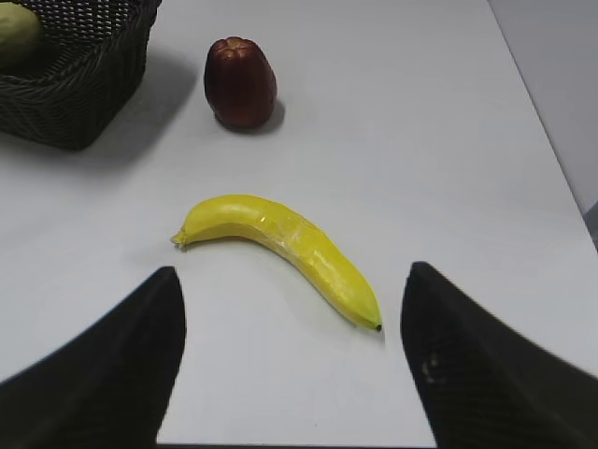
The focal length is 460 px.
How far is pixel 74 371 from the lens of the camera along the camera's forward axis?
74mm

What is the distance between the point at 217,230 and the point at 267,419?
14.5 cm

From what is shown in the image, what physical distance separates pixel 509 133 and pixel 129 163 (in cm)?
38.1

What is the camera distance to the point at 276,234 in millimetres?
360

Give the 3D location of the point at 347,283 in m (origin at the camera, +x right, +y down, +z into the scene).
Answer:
(0.034, 0.056, 0.335)

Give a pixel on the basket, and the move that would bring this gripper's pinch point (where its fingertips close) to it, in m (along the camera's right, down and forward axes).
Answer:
(74, 98), offset (-0.181, -0.113, 0.250)

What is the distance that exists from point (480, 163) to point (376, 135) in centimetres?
10.5

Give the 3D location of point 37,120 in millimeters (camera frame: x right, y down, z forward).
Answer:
(-220, -73, 386)

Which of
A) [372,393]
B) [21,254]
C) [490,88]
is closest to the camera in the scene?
[372,393]

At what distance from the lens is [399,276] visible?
0.373m

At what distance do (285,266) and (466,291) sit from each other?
0.146 metres

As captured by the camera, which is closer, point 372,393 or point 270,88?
point 372,393

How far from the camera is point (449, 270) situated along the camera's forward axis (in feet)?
1.242

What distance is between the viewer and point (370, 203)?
0.416m

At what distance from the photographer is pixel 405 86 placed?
0.515 metres

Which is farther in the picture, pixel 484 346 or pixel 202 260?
pixel 202 260

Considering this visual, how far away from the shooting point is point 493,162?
0.453m

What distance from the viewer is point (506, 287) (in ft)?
1.221
